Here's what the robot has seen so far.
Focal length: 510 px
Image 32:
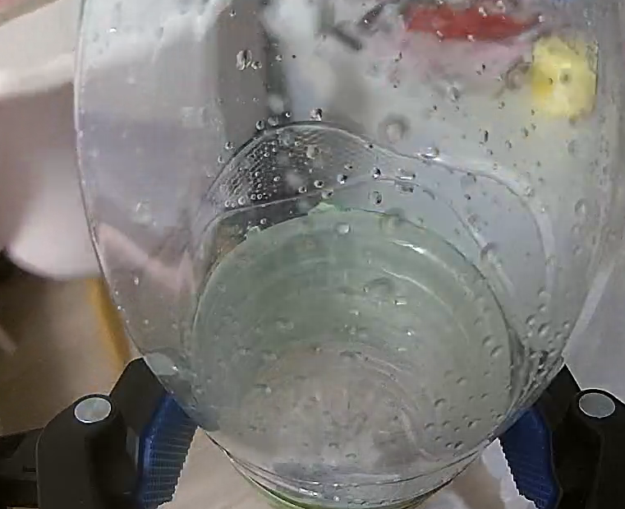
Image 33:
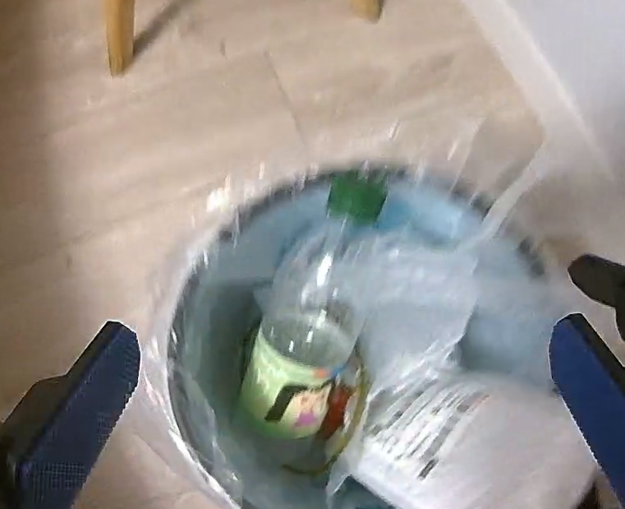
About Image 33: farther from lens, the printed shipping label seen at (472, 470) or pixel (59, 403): printed shipping label seen at (472, 470)
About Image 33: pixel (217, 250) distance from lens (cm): 28.4
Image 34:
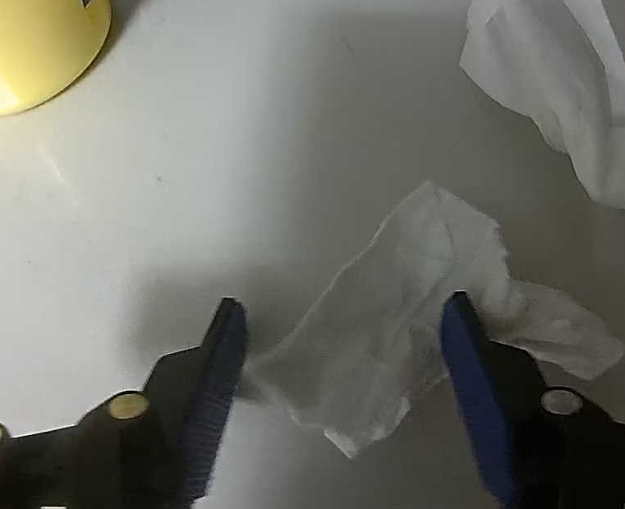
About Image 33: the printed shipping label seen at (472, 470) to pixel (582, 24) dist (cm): 53.0
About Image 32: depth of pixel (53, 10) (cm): 64.4
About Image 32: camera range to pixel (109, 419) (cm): 7.9
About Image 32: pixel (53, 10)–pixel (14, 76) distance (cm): 45.1
